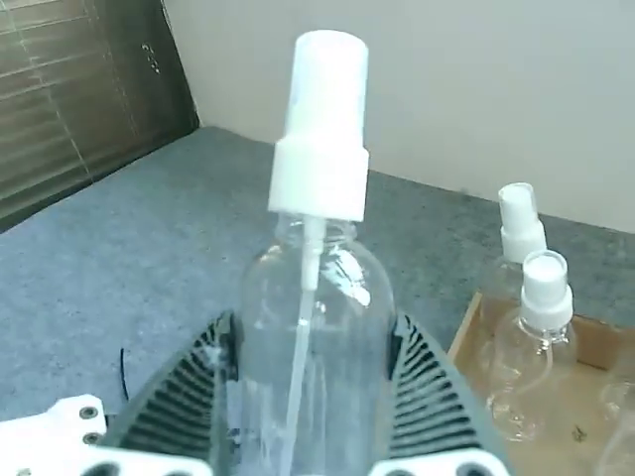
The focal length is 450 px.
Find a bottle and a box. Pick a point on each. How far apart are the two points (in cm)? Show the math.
Bottle: at (534, 337), depth: about 22.8 cm
Box: at (573, 455), depth: about 26.8 cm
Offset across the image: about 9.0 cm
Depth offset = 26.8 - 22.8 = 4.0 cm
Total distance = sqrt(offset across the image^2 + depth offset^2) = sqrt(9.0^2 + 4.0^2) = 9.8 cm
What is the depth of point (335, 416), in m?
0.116
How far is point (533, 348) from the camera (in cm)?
23.4
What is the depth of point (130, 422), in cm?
7.8
